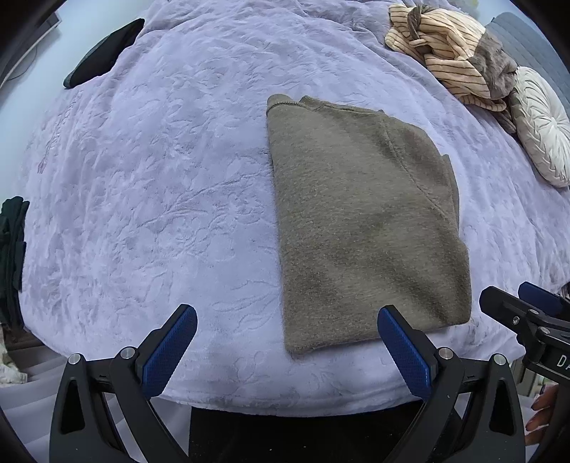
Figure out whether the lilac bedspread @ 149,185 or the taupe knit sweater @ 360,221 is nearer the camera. the taupe knit sweater
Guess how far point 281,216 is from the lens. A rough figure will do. around 19 cm
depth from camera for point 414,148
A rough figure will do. around 21 cm
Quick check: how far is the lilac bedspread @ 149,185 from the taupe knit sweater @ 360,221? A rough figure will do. around 25 cm
